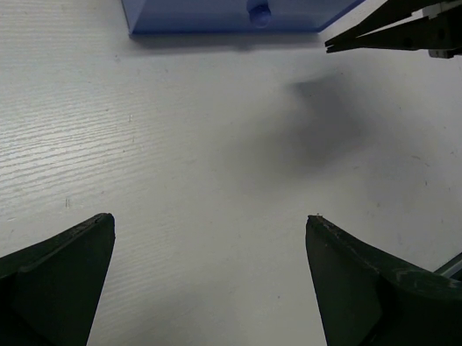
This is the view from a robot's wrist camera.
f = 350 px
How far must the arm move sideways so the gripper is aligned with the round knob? right 3.9cm
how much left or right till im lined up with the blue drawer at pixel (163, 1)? left 3.8cm
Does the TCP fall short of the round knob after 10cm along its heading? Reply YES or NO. YES
